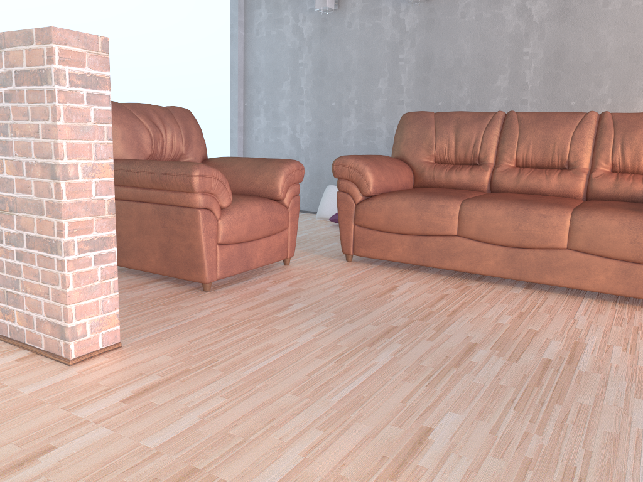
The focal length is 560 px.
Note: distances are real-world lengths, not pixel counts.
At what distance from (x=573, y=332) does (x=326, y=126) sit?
3.54m

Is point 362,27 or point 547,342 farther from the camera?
point 362,27

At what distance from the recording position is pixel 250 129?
19.1 ft

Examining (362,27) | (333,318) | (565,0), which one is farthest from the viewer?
(362,27)

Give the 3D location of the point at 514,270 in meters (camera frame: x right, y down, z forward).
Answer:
(1.01, 0.16, 2.93)

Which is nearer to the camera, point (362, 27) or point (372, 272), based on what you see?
point (372, 272)

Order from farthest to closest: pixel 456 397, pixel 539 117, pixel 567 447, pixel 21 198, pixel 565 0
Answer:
pixel 565 0 > pixel 539 117 > pixel 21 198 > pixel 456 397 > pixel 567 447

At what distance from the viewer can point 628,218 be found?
8.63ft

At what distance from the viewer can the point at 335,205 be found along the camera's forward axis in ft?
16.6

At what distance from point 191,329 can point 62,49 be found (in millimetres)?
1093

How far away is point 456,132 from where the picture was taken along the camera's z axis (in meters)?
3.71

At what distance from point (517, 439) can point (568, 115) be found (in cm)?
258

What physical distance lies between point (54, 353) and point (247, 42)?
4524 millimetres

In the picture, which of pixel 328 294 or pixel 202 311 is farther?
pixel 328 294

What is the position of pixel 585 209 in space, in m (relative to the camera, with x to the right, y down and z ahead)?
(1.31, -0.15, 2.76)

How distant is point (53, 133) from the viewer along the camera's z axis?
1701 millimetres

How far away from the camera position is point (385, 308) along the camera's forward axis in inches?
100

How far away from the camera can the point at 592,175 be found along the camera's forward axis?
128 inches

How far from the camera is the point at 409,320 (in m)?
2.38

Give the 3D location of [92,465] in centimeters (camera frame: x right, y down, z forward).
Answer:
(-53, 52, 128)

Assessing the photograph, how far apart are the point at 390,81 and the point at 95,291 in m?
3.74

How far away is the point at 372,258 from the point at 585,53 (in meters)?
2.37

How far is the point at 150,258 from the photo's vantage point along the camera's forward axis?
2.82 meters
